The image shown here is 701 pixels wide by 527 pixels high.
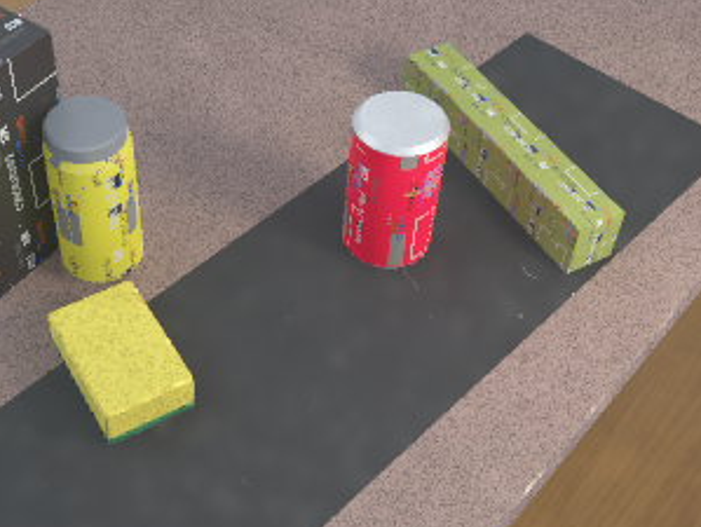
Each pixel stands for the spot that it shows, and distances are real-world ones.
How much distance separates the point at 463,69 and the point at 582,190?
15.6cm

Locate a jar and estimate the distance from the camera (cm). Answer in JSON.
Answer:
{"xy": [92, 188], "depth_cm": 73.1}

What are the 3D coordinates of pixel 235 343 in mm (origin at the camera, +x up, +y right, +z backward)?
(-56, -81, -783)

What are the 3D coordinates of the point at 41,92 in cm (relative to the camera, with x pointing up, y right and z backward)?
(11.4, -20.5, -72.3)

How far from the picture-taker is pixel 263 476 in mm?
716

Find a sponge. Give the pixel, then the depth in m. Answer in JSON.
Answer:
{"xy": [120, 361], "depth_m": 0.725}

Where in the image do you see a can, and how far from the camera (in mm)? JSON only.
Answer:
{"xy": [395, 179], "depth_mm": 765}

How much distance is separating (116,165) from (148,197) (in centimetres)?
14.3

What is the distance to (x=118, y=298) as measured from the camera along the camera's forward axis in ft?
2.491

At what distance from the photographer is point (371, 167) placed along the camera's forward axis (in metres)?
0.764

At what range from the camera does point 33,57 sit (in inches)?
27.54

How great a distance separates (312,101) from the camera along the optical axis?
0.959 metres

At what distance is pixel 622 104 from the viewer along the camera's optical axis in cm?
98.1

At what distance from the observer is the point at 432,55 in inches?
36.80

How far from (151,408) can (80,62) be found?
393 mm

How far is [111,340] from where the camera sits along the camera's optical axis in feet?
2.413
